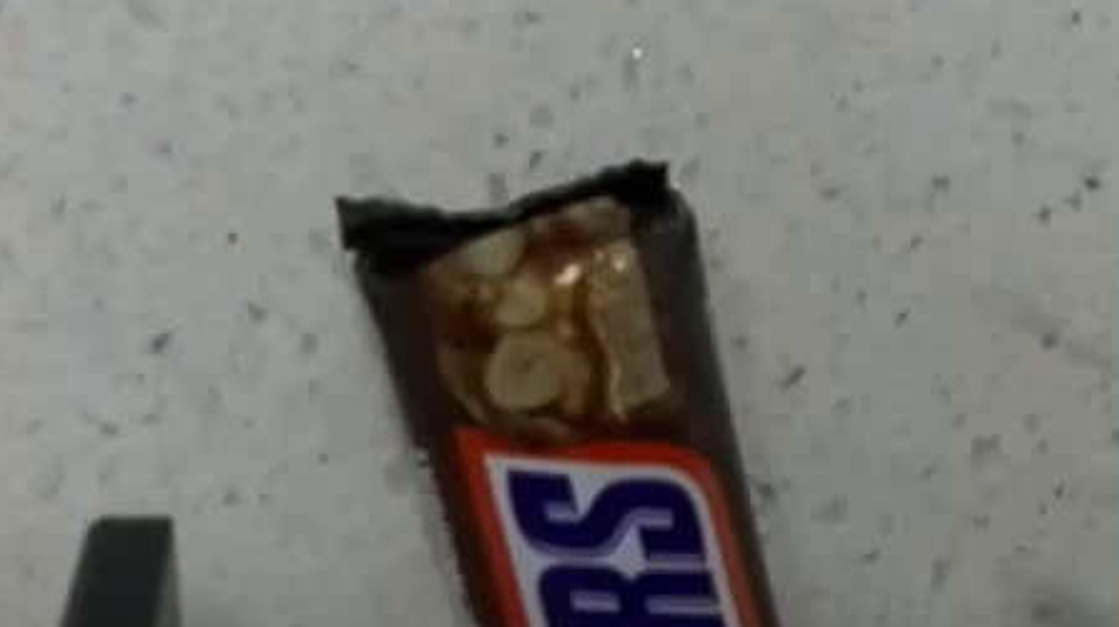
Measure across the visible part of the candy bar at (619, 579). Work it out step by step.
Real size ~ 2.9 cm
Endpoints: (472, 613), (756, 548)
Size in pixels = sqrt((756 - 472)**2 + (613 - 548)**2) = 291 px
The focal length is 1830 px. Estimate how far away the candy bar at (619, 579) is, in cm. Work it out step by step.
Depth = focal length * real size / size in pixels = 1830 * 2.9 / 291 = 18.2 cm
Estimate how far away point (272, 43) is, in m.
0.196
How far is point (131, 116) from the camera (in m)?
0.197
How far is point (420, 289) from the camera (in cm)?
18.0
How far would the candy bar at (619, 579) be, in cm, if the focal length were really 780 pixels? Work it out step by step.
Depth = focal length * real size / size in pixels = 780 * 2.9 / 291 = 7.8 cm
